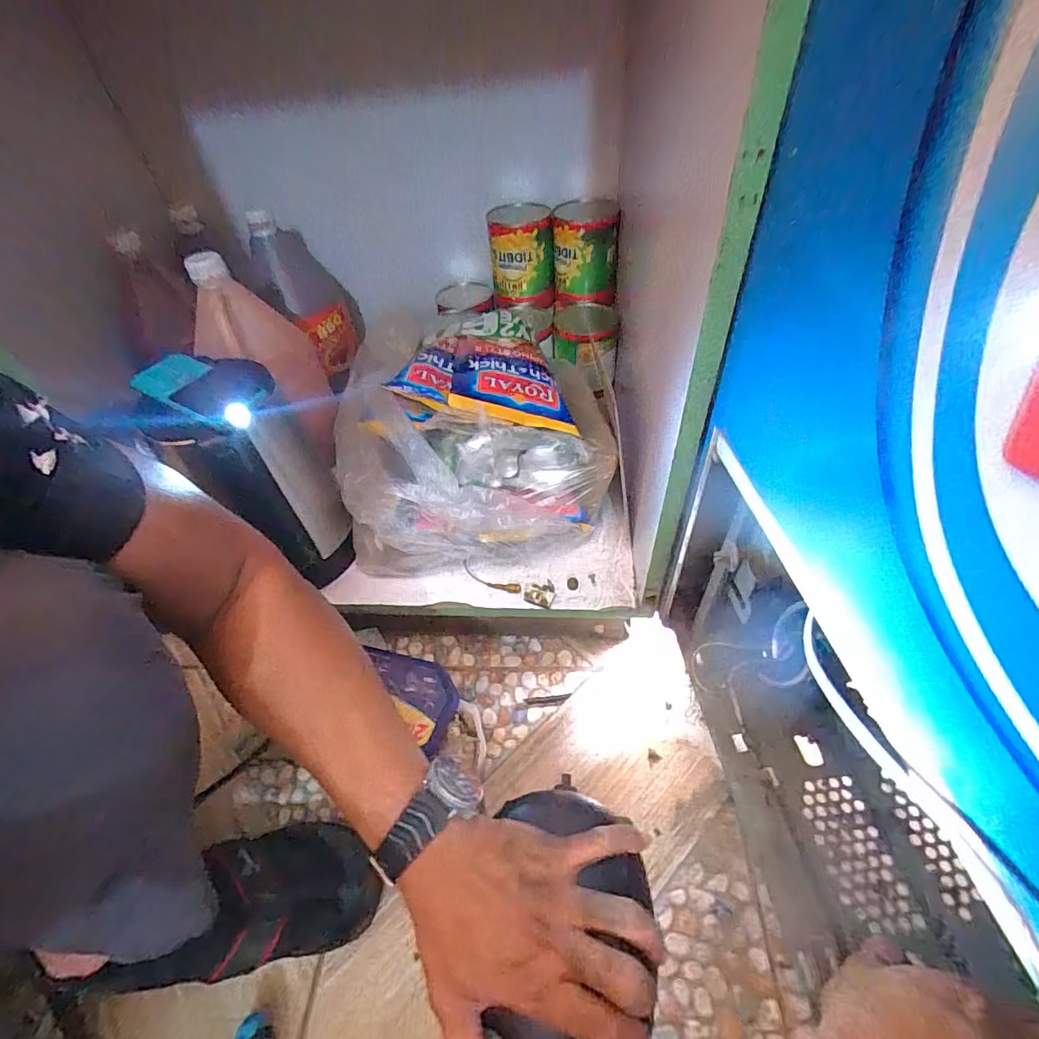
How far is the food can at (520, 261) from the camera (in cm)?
79.0
